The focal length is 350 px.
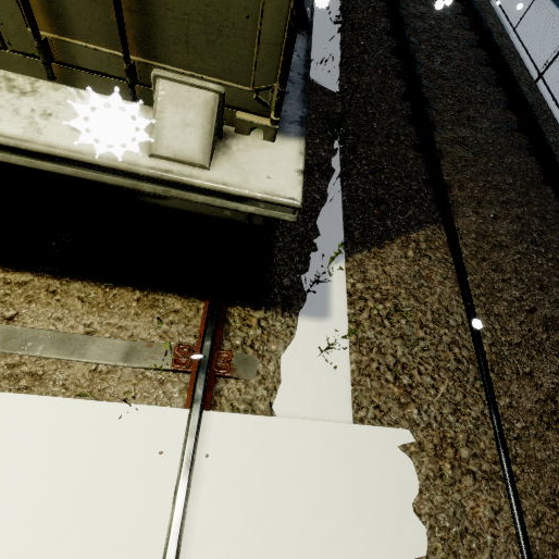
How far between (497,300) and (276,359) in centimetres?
246

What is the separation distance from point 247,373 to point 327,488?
1.02 m

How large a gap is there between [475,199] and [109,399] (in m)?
4.66

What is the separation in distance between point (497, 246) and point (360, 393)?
104 inches

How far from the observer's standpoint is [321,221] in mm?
3923

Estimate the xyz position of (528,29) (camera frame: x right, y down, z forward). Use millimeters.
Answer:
(6482, -6454, 9114)

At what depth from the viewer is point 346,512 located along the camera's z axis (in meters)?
2.28

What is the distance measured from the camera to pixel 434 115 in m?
5.42

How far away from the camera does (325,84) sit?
211 inches

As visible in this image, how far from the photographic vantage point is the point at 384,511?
2317 mm

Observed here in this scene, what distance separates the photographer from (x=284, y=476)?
7.67 feet

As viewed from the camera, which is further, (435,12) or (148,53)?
(435,12)

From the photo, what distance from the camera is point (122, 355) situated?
2703 millimetres

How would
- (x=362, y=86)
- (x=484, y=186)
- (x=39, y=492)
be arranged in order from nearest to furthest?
(x=39, y=492), (x=484, y=186), (x=362, y=86)

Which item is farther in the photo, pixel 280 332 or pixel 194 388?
pixel 280 332

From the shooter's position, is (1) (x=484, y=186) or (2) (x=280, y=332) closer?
(2) (x=280, y=332)

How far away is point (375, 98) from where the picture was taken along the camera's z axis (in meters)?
5.39

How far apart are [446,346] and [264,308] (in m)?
1.71

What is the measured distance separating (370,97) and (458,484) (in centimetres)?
520

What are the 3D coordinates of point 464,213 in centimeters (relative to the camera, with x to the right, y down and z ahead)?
(231, -81, 425)

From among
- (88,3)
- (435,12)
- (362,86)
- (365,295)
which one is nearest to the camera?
(88,3)

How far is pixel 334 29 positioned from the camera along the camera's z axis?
6421 mm

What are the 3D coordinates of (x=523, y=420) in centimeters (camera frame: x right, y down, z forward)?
(213, 123, 284)
